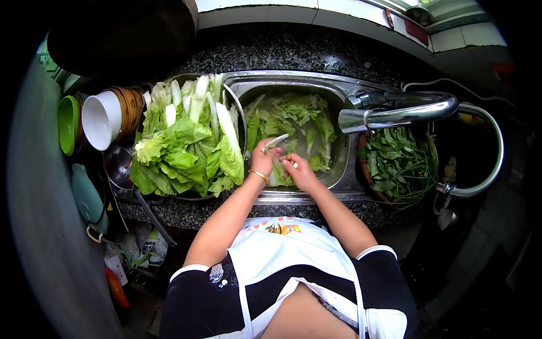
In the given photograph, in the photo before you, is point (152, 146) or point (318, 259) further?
point (152, 146)

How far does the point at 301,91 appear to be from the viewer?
19.44 inches

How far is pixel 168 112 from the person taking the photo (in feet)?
0.989

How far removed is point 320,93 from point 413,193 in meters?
0.437

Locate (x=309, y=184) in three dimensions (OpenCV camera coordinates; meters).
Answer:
(0.087, 0.020, 0.428)

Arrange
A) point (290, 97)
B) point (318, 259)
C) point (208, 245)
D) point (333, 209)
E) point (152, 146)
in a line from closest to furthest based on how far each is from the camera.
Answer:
point (318, 259) < point (152, 146) < point (208, 245) < point (333, 209) < point (290, 97)

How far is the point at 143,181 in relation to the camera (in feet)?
1.145

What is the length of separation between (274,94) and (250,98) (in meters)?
0.074

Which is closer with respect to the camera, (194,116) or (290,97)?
(194,116)

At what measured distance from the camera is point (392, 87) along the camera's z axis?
38.2cm

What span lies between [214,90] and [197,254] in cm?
33.5

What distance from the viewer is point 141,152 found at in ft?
0.872

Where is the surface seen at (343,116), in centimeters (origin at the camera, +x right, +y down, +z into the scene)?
(7.7, -6.7, 17.7)

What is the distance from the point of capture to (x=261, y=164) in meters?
0.425

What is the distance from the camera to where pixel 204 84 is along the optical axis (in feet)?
1.002

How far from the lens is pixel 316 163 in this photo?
1.907 ft

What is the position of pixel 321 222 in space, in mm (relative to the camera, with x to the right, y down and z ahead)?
(148, 144, 518)

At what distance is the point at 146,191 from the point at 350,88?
23.74 inches

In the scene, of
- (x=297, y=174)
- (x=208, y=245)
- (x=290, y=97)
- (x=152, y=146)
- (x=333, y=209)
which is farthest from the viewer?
(x=290, y=97)

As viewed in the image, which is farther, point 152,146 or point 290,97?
point 290,97

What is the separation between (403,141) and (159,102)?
63.7 centimetres

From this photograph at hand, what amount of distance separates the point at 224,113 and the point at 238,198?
0.192 m

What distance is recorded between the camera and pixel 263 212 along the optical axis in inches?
20.00
